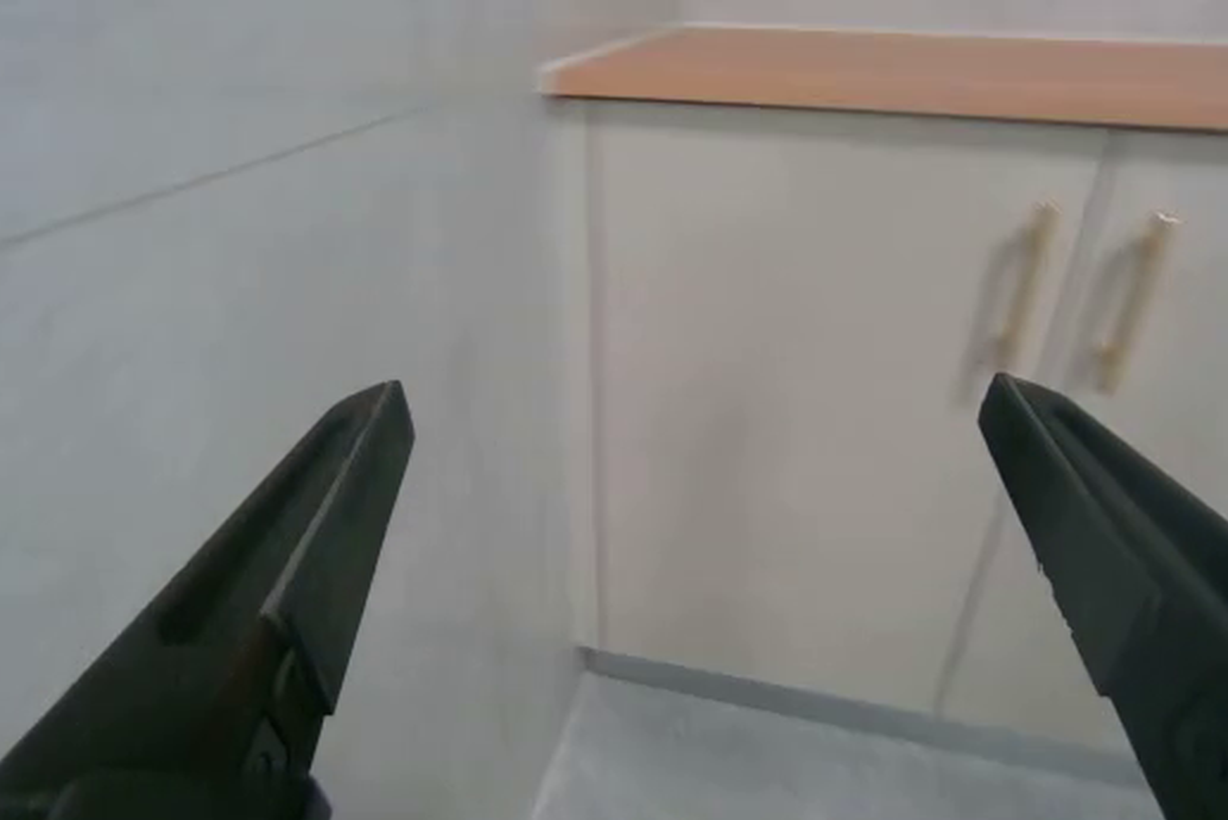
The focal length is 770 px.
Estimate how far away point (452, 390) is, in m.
0.57
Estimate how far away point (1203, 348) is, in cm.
62.2
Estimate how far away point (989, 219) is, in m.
0.61
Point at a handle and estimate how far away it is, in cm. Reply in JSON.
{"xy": [1160, 229], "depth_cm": 58.0}
